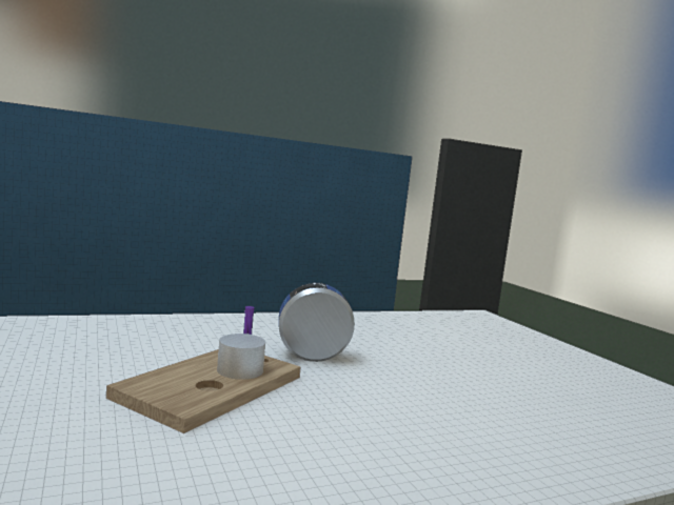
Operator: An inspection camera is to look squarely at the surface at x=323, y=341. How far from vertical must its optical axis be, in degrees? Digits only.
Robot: 90
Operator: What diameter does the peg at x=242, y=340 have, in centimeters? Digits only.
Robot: 4
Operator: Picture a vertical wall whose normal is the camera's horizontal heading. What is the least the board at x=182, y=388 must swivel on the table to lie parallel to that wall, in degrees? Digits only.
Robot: 60
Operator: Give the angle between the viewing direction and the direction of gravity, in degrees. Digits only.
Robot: 82
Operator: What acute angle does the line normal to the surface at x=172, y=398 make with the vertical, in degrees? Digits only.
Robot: 0
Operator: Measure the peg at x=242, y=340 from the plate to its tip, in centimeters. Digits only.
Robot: 3
